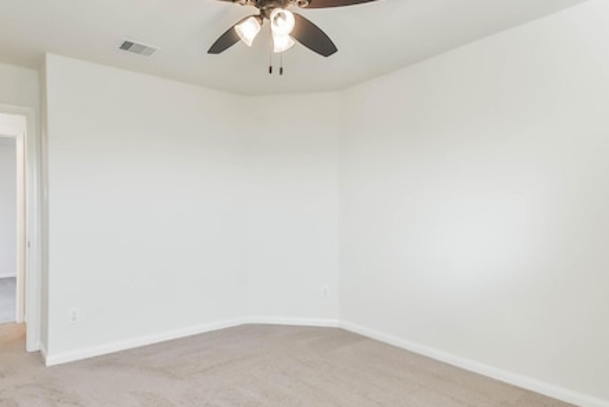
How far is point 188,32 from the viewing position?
9.24ft

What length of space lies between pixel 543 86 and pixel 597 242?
1.04 m

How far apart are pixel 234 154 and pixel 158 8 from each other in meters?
1.94

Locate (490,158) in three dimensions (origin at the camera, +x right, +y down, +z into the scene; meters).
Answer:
(1.32, -0.32, 3.16)

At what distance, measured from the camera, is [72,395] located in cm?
253

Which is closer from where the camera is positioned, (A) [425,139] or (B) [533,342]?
(B) [533,342]

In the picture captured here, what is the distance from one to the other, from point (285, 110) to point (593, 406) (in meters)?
3.39

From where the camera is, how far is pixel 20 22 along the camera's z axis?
2574mm

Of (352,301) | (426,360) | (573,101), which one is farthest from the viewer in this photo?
(352,301)

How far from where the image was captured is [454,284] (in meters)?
3.35

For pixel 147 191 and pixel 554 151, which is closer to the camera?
pixel 554 151

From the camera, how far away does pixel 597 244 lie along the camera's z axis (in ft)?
8.77

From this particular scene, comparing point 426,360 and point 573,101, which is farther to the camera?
point 426,360

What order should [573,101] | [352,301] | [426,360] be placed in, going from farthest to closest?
1. [352,301]
2. [426,360]
3. [573,101]

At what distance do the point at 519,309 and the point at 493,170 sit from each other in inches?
38.5

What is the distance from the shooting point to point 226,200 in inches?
166

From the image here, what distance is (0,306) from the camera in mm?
4920

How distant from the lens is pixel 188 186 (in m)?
3.94

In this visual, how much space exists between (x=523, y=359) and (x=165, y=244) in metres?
2.98

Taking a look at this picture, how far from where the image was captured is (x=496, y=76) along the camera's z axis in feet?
10.2

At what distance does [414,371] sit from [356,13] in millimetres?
2516

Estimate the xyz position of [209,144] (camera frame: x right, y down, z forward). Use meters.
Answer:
(-0.96, -0.58, 4.11)

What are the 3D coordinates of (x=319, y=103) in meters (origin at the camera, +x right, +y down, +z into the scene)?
(0.13, -1.02, 4.35)
